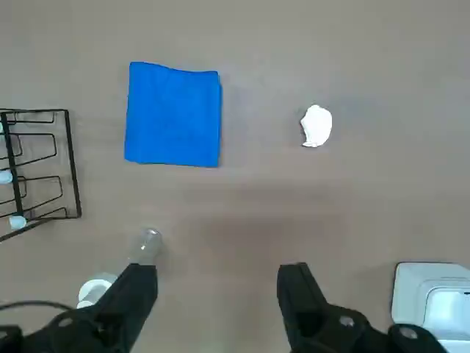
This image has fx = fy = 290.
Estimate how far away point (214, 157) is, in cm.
56.5
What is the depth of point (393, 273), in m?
0.619
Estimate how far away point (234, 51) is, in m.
0.545
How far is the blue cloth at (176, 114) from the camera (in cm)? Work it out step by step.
Actual span ≈ 17.9 cm
Edges: (127, 111), (220, 117)
Span in pixels = √((220 − 127)² + (117 − 111)²) = 93 px
Depth = focal length × actual span ÷ span in pixels = 290 × 17.9 ÷ 93 = 55.8 cm
